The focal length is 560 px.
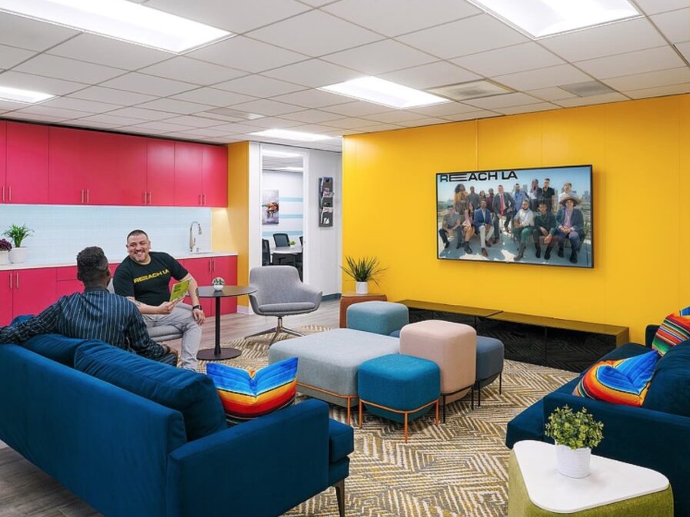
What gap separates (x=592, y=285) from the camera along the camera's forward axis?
19.9ft

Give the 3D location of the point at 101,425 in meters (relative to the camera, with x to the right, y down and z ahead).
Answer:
(-1.05, 0.72, 2.42)

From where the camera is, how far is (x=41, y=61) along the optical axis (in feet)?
14.2

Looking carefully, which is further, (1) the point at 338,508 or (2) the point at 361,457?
(2) the point at 361,457

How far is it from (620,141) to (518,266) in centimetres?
172

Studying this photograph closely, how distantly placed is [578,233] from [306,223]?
16.7 ft

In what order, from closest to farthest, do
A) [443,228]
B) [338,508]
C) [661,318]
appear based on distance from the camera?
[338,508], [661,318], [443,228]

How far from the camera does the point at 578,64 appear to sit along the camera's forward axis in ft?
14.6

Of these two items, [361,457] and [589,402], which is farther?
[361,457]

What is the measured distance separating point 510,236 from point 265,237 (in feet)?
23.5

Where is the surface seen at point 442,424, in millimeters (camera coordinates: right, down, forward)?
(739, 1257, 4238)

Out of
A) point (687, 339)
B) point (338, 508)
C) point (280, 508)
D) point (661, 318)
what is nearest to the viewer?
point (280, 508)

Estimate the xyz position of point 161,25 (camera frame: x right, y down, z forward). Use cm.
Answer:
(-128, -163, 391)

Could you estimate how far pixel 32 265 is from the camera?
6868 millimetres

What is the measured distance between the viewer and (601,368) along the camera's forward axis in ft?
9.17

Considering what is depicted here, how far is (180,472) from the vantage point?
2.06m

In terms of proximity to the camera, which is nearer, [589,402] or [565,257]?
[589,402]

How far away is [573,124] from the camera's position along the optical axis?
612 cm

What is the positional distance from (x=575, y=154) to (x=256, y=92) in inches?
136

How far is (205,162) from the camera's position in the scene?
29.5ft

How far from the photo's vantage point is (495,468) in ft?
11.5

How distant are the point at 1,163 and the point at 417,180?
5.12m

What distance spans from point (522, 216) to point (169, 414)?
5.13 meters
